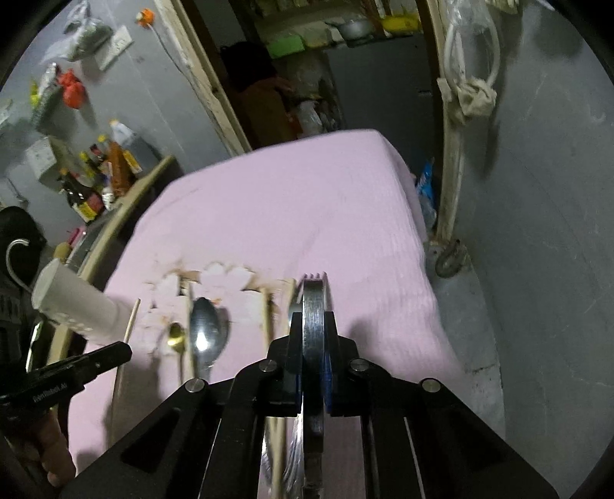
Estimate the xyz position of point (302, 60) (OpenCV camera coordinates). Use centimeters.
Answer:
(-4.4, -146.5, 128.2)

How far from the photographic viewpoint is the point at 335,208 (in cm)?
24.6

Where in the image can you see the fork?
(316, 275)

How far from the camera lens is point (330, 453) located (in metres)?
0.109

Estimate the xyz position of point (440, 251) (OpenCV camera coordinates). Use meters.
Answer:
(0.611, -0.037, 0.975)

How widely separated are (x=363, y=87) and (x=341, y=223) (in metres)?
0.883

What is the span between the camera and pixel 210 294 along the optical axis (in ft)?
0.722

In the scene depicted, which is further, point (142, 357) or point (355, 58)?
point (355, 58)

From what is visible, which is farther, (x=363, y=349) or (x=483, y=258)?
(x=483, y=258)

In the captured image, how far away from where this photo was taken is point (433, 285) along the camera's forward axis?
90.1 cm

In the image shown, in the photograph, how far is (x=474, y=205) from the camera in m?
0.752

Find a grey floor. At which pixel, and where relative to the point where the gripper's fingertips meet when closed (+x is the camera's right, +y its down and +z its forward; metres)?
(472,339), offset (0.620, 0.269, 0.574)

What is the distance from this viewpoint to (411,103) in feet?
2.640

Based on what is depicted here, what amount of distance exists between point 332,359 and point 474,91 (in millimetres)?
648

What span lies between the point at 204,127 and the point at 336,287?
2.300ft

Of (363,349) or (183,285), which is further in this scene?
(183,285)

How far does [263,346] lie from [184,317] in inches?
3.93

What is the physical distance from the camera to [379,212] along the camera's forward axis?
226 millimetres

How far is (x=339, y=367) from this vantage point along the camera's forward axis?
78 millimetres
